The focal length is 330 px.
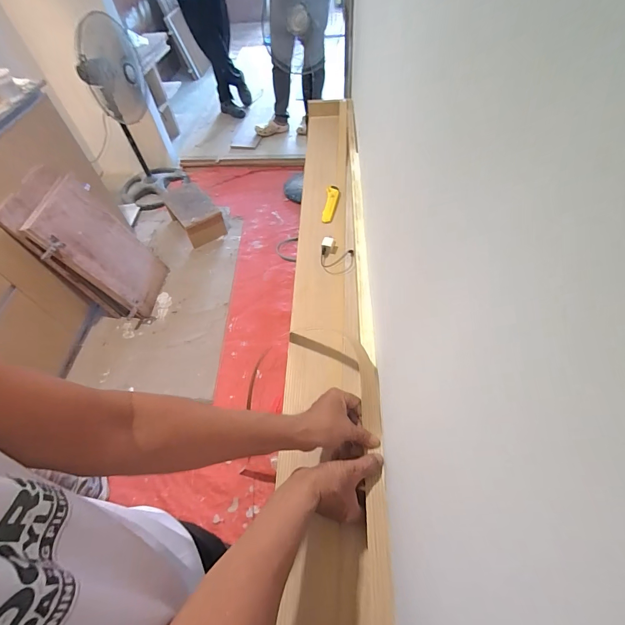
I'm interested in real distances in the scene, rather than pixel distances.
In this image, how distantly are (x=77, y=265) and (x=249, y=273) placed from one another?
83.9 centimetres

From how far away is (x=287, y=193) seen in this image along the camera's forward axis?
2.346 meters

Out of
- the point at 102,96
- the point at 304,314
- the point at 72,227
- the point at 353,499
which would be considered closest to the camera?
the point at 353,499

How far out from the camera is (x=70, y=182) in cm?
148.4

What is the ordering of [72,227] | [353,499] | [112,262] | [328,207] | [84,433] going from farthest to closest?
[112,262], [72,227], [328,207], [353,499], [84,433]

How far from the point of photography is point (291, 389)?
2.154 feet

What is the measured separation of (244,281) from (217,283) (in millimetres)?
155

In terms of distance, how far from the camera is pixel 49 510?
232 mm

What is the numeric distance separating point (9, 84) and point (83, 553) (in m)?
1.663

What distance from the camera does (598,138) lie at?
3.413 feet

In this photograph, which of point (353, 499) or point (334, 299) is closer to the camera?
point (353, 499)

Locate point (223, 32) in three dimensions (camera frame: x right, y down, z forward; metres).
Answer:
(-0.550, -1.721, 2.047)

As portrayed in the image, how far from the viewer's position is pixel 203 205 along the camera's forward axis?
6.537ft

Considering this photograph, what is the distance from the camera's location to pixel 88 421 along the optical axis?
29.2 centimetres

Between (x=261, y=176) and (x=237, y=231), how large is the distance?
0.591m

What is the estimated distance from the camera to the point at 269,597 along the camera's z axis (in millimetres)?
308

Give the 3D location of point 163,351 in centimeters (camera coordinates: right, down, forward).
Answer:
(-74.1, 19.4, 165.9)

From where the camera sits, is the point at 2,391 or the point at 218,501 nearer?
the point at 2,391

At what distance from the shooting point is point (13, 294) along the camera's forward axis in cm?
128.0

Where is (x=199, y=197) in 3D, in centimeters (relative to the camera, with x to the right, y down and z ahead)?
(-69.2, -70.4, 203.5)

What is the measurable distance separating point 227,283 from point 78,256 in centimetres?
70.9

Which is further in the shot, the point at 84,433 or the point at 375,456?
the point at 375,456

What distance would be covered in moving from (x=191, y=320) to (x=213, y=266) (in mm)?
365
